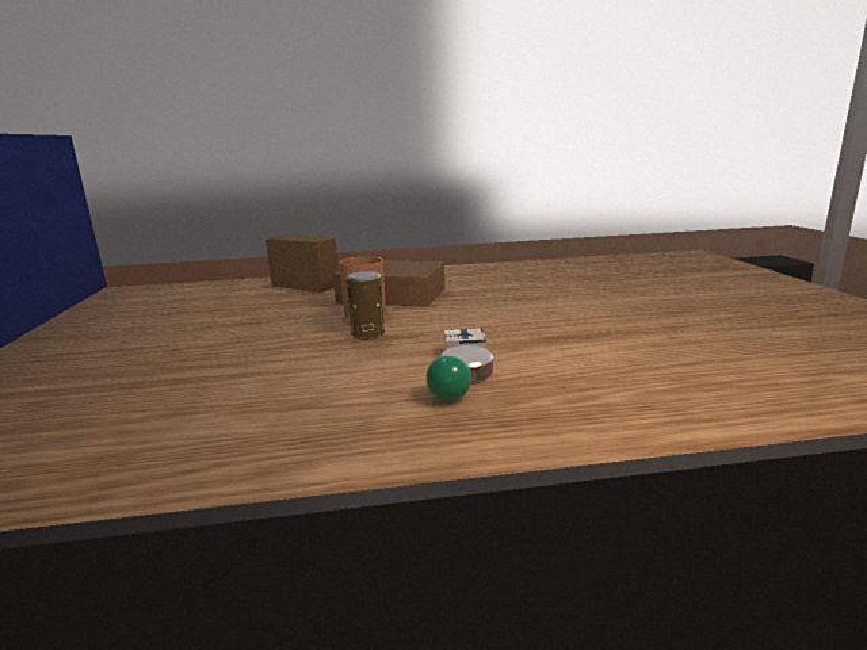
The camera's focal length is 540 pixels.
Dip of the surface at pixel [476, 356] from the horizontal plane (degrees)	2°
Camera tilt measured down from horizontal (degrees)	19°
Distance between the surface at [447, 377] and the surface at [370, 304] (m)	0.324 metres
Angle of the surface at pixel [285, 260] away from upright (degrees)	0°
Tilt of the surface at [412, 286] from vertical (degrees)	0°
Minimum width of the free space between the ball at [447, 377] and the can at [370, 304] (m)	0.265 metres
